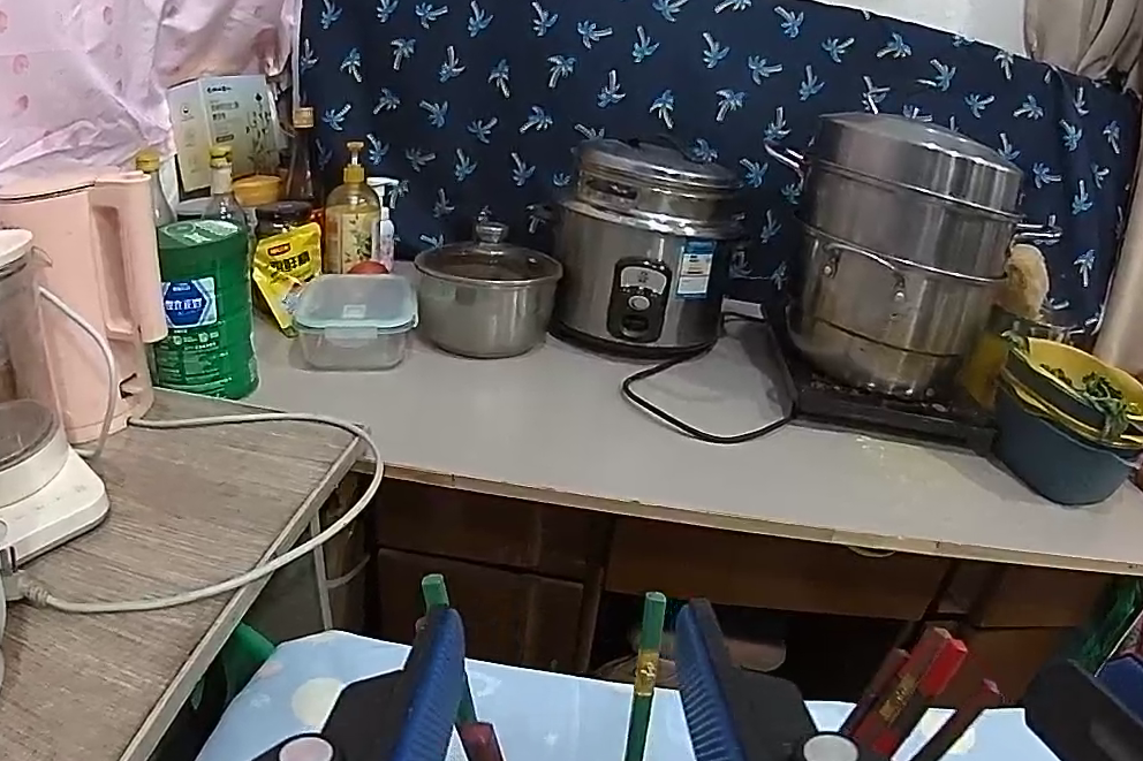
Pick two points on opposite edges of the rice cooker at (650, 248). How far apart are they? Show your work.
Actual size ≈ 22.5 cm
Opposite edges: (557, 239), (730, 257)
Apparent size = √((730 − 557)² + (257 − 239)²) = 174 px
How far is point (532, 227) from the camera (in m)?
1.152
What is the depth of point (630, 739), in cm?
24.8
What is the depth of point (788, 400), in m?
0.869
